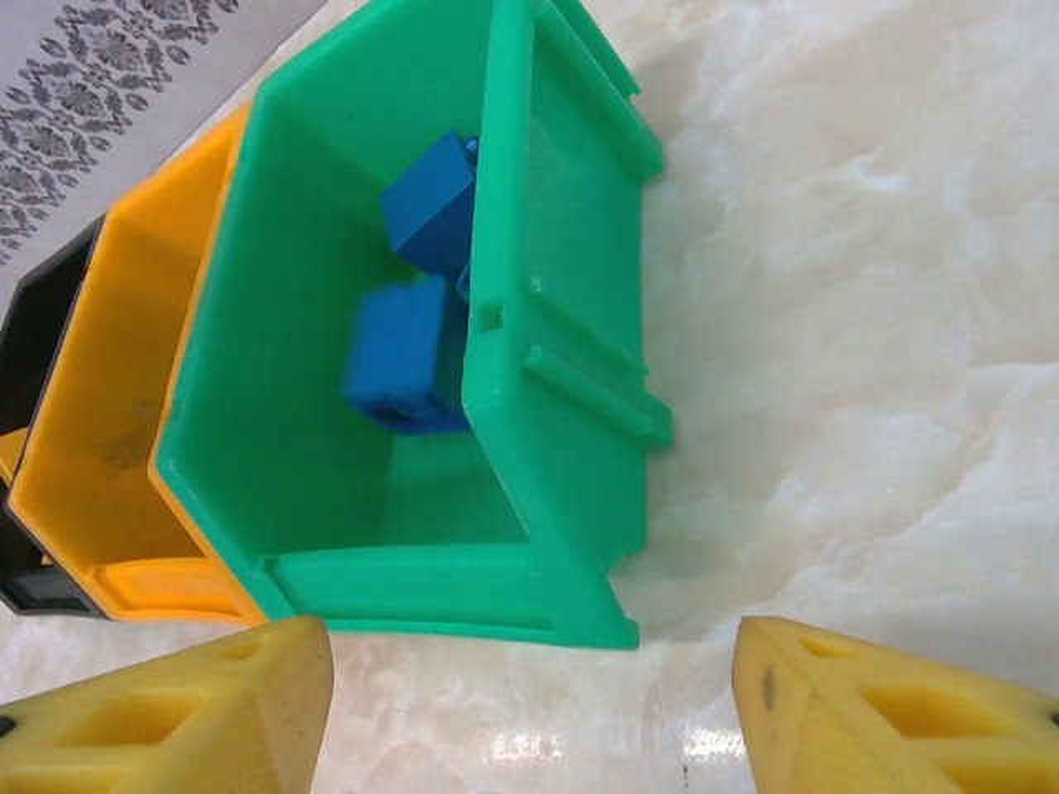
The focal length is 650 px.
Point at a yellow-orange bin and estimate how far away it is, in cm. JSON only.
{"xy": [86, 497], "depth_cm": 26.2}
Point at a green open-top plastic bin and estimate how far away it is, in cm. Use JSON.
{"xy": [490, 530], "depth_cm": 20.2}
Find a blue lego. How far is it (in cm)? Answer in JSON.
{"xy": [409, 338], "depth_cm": 20.2}
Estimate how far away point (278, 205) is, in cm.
21.5
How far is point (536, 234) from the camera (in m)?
0.136
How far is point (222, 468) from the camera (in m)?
0.183
